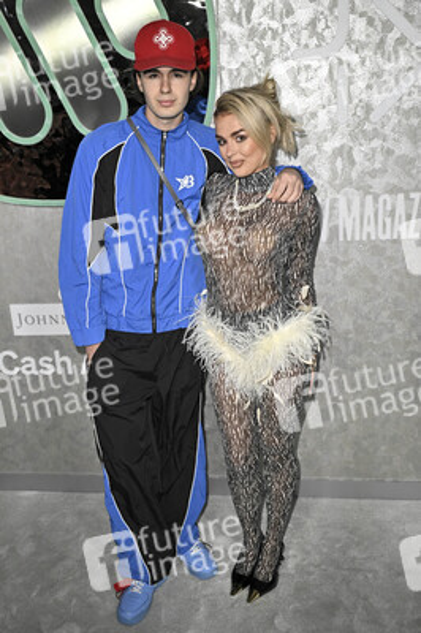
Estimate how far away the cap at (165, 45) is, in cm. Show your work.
Endpoints: (134, 45), (194, 45)
Physical size ≈ 17.6 cm
Size in the image = 194 - 134 = 60 px
Focal length ≈ 610 px
Distance = focal length × physical size / size in the image = 610 × 17.6 / 60 = 178.9 cm
